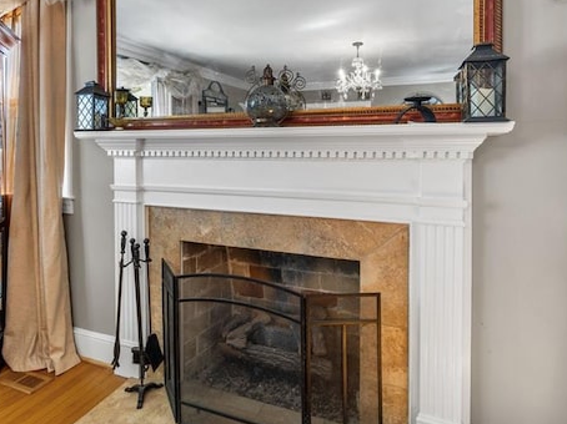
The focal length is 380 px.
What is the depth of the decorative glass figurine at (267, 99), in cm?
167.1
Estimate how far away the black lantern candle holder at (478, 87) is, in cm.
133.6
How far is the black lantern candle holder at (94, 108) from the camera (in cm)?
201.2
